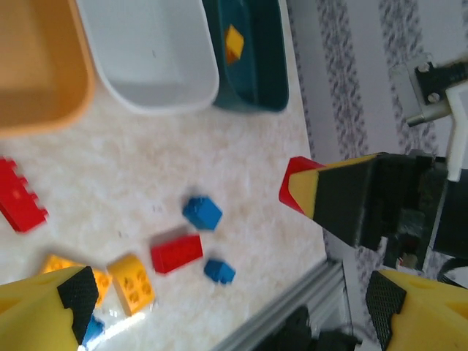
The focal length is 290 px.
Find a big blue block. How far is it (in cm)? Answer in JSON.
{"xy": [200, 211], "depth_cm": 37.6}
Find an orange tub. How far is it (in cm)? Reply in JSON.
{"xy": [46, 66], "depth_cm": 27.7}
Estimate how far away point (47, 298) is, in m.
0.07
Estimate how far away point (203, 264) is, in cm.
41.1
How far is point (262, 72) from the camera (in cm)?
52.9
